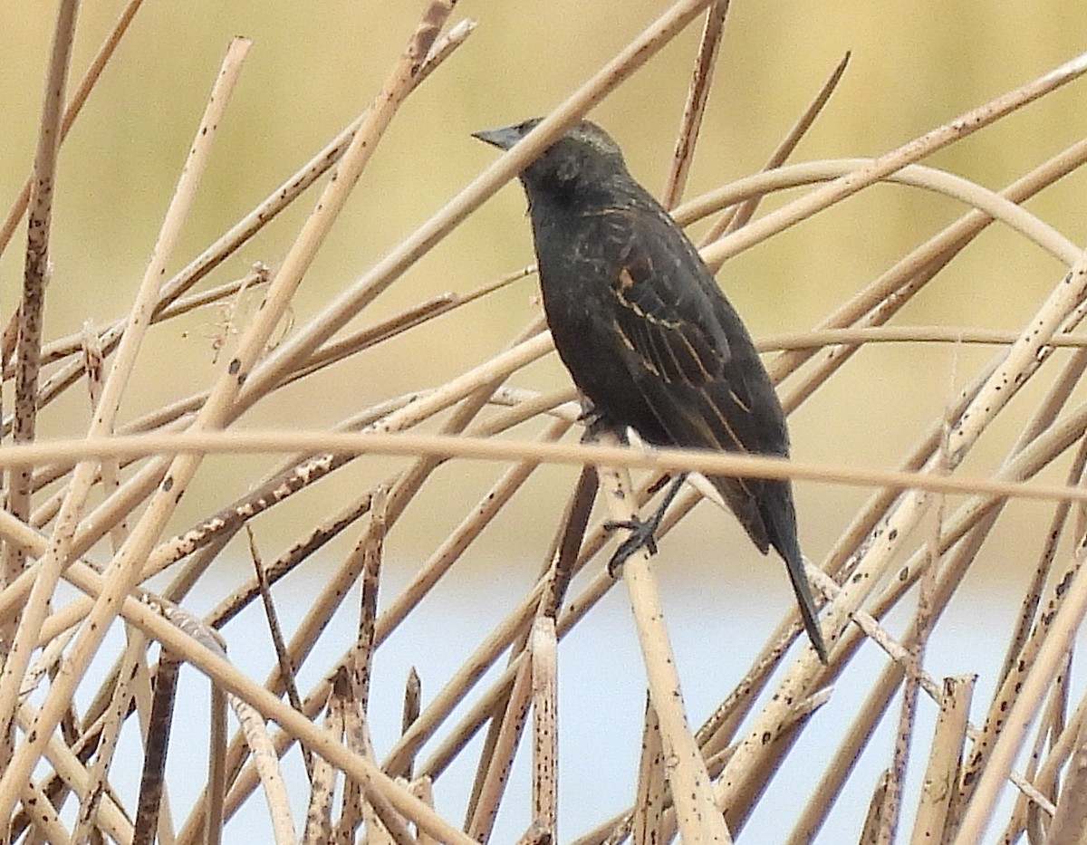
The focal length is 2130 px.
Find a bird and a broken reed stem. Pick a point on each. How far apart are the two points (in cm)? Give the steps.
Bird: pixel (652, 331), depth ≈ 70.4 cm
Broken reed stem: pixel (777, 157), depth ≈ 63.8 cm
Offset in the image plane ≈ 6.0 cm
Depth offset = 70.4 − 63.8 = 6.6 cm
Straight-line distance = √(offset in the image plane² + depth offset²) = √(6.0² + 6.6²) = 8.9 cm
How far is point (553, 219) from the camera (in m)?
0.72
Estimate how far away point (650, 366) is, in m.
0.70
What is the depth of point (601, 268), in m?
0.70
